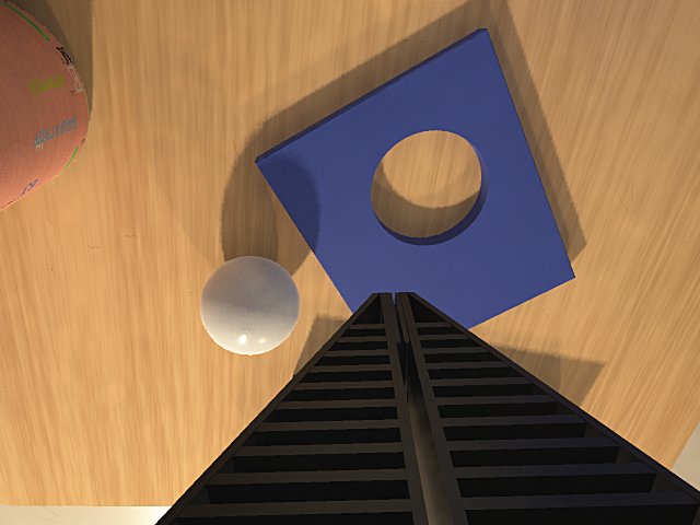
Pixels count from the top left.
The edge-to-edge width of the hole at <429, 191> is 5 cm.
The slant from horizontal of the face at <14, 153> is 90 deg.
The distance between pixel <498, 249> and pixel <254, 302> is 11 cm.
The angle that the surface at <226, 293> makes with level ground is 49 deg.
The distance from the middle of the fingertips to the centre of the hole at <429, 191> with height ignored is 3 cm.
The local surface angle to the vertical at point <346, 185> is 90 deg.
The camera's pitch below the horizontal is 63 deg.
